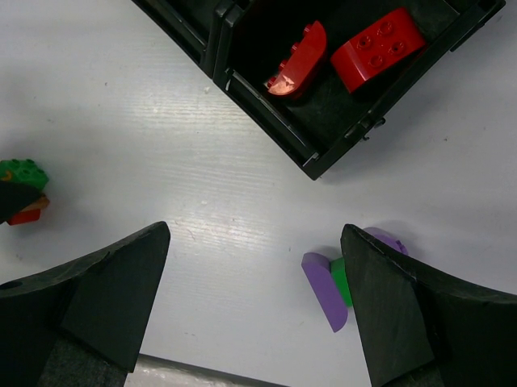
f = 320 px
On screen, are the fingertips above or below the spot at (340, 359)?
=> above
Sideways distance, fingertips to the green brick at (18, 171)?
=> 24.3 cm left
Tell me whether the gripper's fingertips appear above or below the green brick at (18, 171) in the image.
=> below
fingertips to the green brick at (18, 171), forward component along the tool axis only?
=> 13.5 cm
